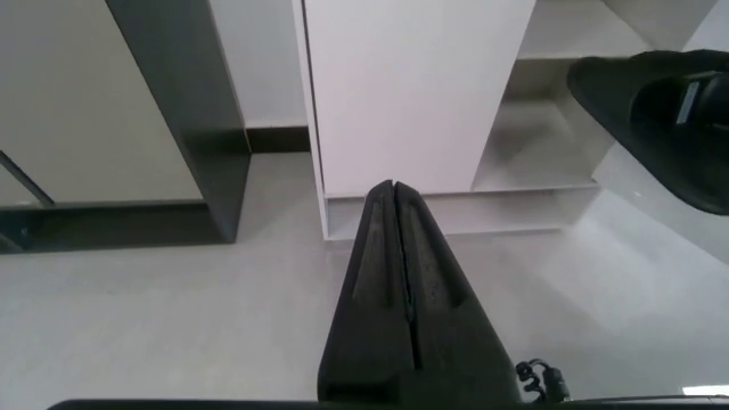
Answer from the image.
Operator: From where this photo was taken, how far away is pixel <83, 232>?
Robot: around 54.3 centimetres
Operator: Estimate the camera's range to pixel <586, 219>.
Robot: around 61.3 centimetres
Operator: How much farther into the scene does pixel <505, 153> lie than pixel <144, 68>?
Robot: around 20.0 centimetres
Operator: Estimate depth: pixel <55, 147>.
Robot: around 39.6 centimetres
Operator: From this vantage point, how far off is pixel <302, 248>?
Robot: around 56.6 centimetres
